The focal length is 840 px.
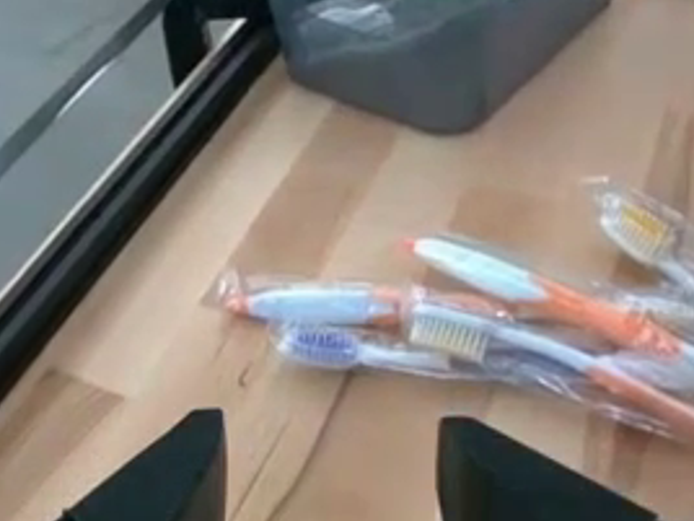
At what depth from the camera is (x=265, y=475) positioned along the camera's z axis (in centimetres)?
30.1

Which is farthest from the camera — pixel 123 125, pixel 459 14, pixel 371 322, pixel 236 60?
pixel 123 125

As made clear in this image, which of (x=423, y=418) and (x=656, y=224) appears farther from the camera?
(x=656, y=224)

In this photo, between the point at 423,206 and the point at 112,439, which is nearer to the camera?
the point at 112,439

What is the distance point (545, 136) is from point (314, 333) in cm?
17.3

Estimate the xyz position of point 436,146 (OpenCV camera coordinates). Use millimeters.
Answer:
(43, -56, 430)

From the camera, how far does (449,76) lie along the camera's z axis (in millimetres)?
415

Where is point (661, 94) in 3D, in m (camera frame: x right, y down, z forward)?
(0.157, -0.083, 0.447)

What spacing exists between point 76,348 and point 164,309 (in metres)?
0.041

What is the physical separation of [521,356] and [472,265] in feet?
0.148

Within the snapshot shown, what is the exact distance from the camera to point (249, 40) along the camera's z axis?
485 mm

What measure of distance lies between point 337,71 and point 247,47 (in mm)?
66

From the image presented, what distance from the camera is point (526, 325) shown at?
0.330 metres

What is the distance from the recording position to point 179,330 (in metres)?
0.353

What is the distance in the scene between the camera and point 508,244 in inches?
14.87

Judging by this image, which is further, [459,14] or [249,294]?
[459,14]

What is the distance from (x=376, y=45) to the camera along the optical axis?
0.418 metres

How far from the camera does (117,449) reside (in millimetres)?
313

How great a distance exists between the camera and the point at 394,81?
42.7cm

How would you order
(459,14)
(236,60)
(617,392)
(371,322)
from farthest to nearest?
(236,60) > (459,14) > (371,322) > (617,392)

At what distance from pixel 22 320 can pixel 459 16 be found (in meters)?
0.239

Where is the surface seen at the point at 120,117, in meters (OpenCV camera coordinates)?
(-0.544, -0.340, 1.980)

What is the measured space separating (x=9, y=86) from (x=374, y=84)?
1943 mm
